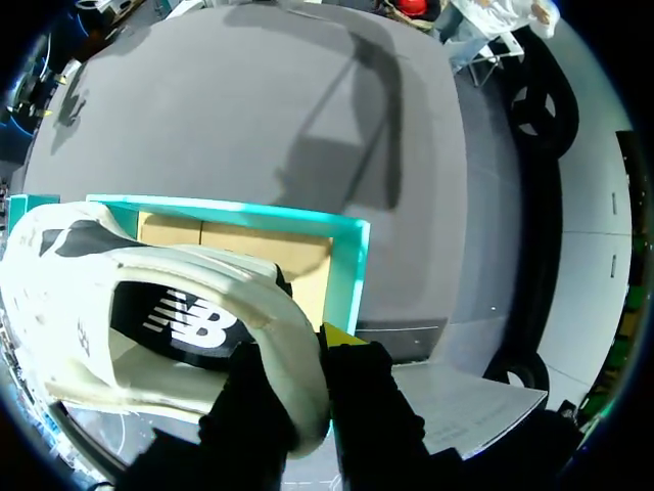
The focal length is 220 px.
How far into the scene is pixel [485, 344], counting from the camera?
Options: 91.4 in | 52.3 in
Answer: 52.3 in
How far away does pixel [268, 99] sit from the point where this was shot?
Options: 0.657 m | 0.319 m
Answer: 0.319 m
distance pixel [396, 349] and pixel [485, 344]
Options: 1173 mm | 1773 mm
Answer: 1773 mm
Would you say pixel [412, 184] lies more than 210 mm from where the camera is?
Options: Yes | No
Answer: Yes
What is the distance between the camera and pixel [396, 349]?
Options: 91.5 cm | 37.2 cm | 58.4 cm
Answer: 37.2 cm
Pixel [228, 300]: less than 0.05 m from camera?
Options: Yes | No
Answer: No
